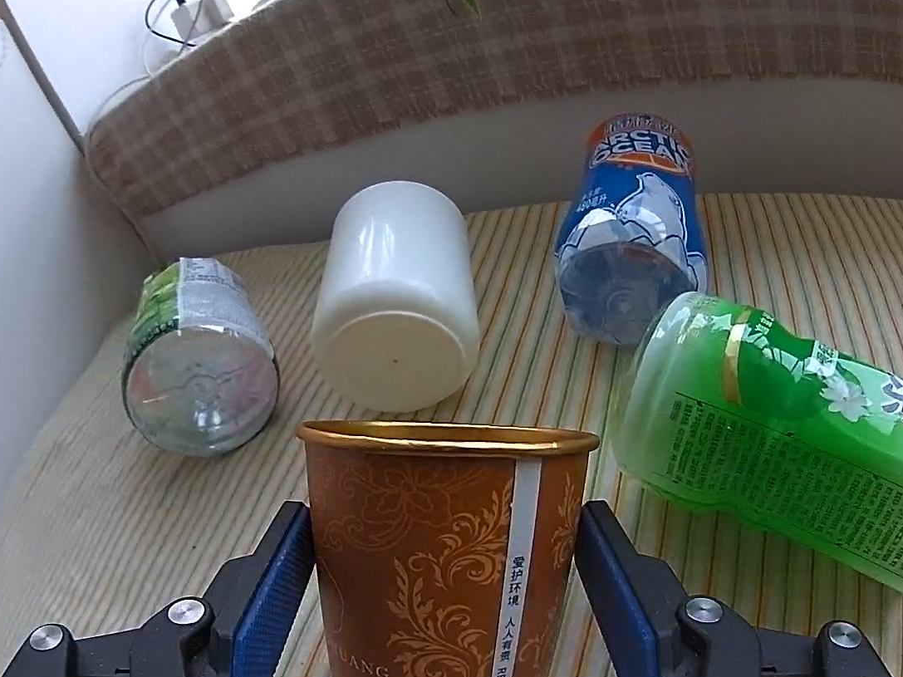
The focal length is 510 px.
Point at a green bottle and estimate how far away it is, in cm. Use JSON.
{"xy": [753, 419], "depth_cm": 11.0}
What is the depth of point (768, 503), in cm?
11.0
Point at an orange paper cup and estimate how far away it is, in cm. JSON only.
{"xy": [444, 532], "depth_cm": 8.3}
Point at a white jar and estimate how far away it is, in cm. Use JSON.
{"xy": [397, 311], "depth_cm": 18.0}
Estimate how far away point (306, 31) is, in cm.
28.9
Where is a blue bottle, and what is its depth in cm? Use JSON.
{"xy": [632, 236], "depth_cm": 16.5}
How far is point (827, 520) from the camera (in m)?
0.10
